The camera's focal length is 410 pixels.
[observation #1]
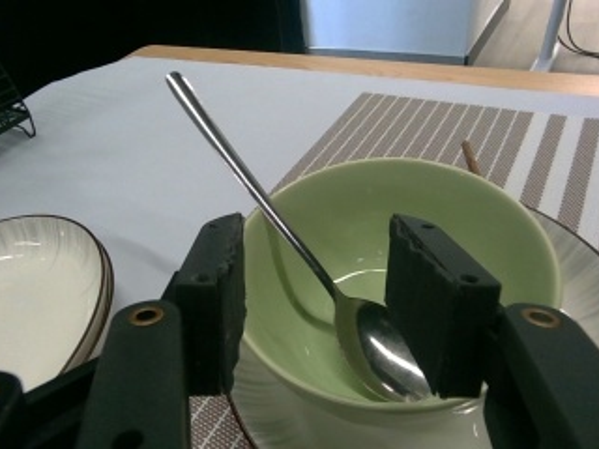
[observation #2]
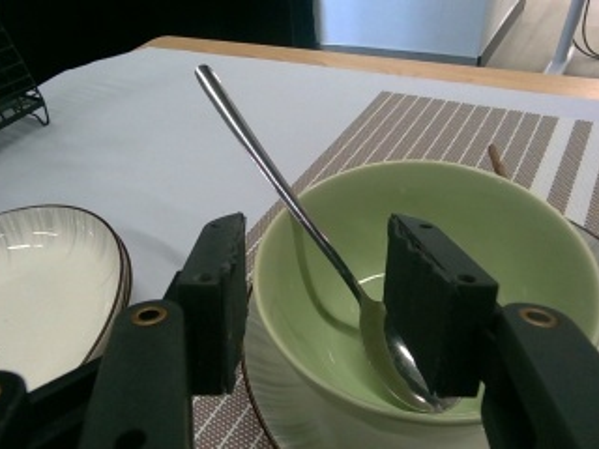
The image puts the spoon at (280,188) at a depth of 19 centimeters.
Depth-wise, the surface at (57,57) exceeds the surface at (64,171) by 73 centimeters.
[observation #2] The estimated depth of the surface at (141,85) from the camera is 50 centimeters.
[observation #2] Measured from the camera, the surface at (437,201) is 20 centimeters away.
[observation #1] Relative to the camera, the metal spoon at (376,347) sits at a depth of 16 centimeters.
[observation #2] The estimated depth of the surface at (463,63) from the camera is 167 centimeters.
